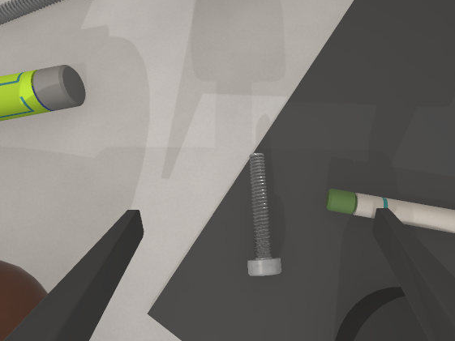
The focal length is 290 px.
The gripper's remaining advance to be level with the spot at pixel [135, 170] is 2.5 centimeters.
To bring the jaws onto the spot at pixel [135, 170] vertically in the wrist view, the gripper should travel 0.6 centimeters up.
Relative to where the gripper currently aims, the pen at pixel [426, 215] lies 5.9 centimeters to the right and 0.0 centimeters up.
